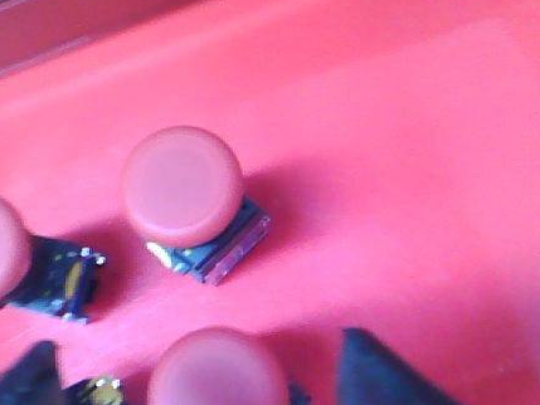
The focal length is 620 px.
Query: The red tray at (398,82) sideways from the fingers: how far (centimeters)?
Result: 8.1 centimeters to the right
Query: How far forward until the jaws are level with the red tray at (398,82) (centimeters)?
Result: 16.8 centimeters
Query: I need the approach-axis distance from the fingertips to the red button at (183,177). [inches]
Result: 3.1 inches
